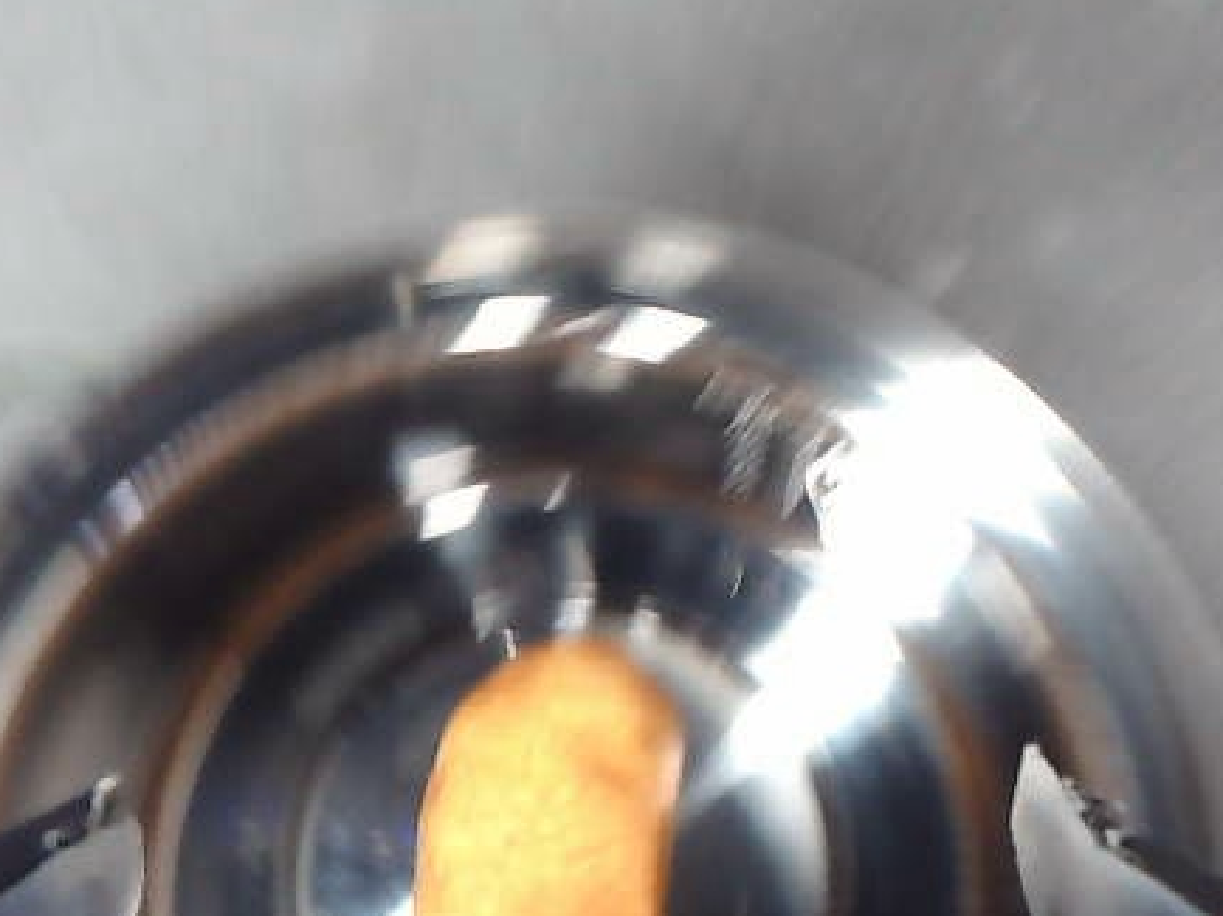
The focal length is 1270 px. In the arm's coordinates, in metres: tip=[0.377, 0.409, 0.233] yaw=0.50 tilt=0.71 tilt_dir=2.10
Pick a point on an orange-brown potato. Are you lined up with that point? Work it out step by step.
Orange-brown potato: at (542, 858)
Where the gripper would land if it went straight down: (593, 905)
Offset right in the picture ≈ -0.010 m
Offset up in the picture ≈ 0.009 m
Picture right, in the arm's axes = (cos(yaw), sin(yaw)) = (cos(0.50), sin(0.50)) = (0.878, 0.479)
Picture up, in the arm's axes = (-sin(yaw), cos(yaw)) = (-0.479, 0.878)
Move = offset right × picture right + offset up × picture up = -0.010 × (0.878, 0.479) + 0.009 × (-0.479, 0.878) = (-0.013, 0.003) m
Goal = tip + move = (0.377, 0.409) + (-0.013, 0.003) = (0.364, 0.412) m
Distance to move = √((-0.013)² + 0.003²) = 0.013 m
Lined up (within 0.02 m)? 0.013 < 0.02, so yes
